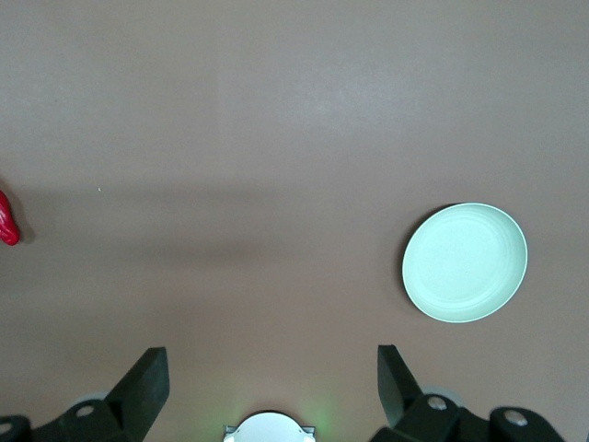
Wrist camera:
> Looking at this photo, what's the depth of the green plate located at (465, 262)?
64.2 cm
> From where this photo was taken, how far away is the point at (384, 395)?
13.9 cm
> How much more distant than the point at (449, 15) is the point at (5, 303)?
10.7 cm
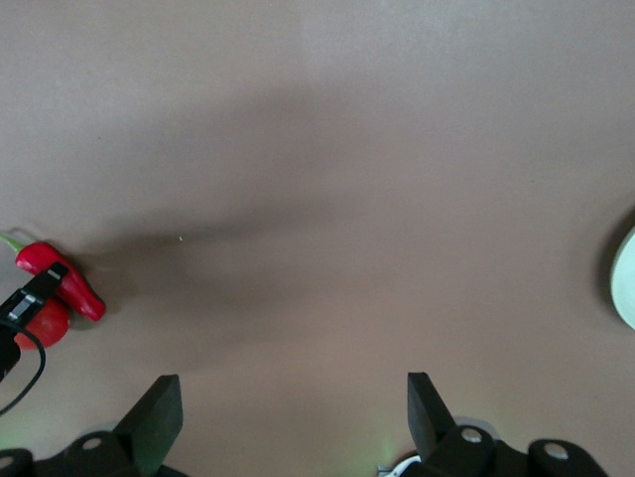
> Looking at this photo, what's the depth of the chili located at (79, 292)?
51.9 cm
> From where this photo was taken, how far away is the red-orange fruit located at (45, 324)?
52.2 cm
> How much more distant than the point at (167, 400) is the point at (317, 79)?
27.3 cm
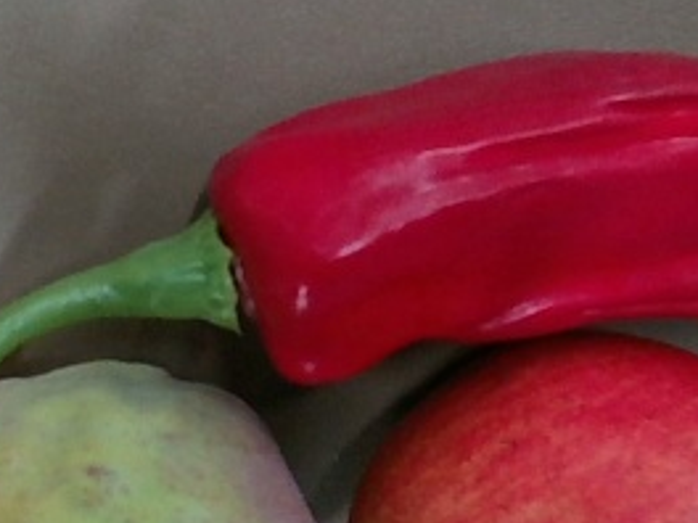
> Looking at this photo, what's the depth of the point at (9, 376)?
16.8 cm
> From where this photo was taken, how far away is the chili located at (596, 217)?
14.4 cm
